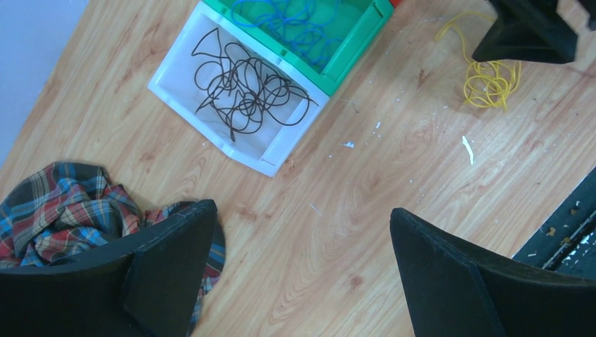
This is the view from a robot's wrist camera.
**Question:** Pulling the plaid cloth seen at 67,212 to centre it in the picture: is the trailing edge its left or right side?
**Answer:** left

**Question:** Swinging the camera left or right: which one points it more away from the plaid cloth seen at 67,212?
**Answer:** right

